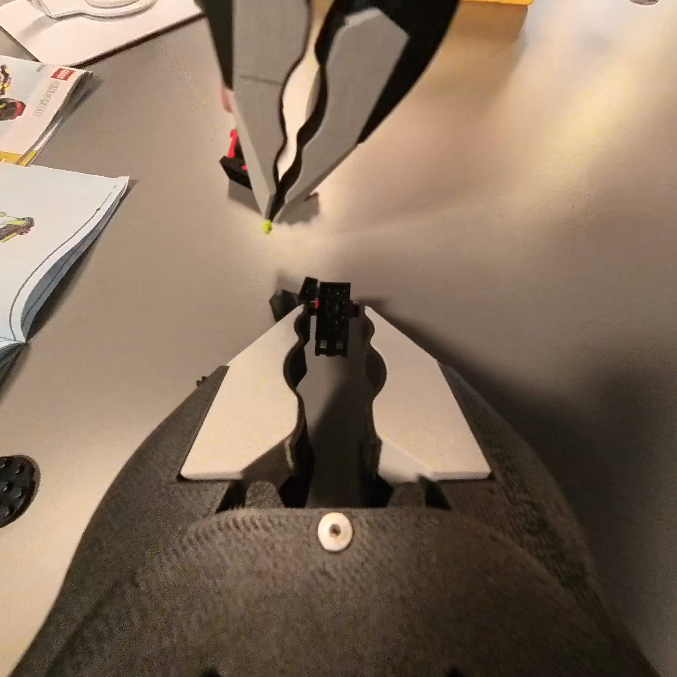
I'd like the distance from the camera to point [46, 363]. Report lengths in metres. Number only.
0.161
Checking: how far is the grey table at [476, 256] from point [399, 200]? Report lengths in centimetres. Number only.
7.0
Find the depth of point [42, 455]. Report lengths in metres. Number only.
0.143
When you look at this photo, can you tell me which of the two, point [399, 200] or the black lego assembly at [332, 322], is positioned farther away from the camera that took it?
point [399, 200]
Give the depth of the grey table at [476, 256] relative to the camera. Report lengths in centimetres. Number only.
19.1
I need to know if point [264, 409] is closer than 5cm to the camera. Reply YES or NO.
NO
